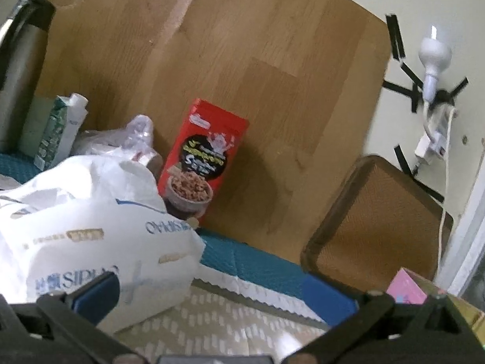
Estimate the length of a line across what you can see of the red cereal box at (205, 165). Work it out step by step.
Actual size: about 8.0 cm
Edges: (171, 149), (224, 174)
Apparent size = sqrt((224 - 171)^2 + (174 - 149)^2) = 59 px
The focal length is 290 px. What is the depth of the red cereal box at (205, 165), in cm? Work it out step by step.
Depth = focal length * actual size / apparent size = 290 * 8.0 / 59 = 39.3 cm
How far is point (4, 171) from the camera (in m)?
0.309
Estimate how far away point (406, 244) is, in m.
0.518
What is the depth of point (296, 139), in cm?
49.4
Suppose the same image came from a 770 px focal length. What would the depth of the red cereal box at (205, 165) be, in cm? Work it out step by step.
Depth = focal length * actual size / apparent size = 770 * 8.0 / 59 = 104.4 cm
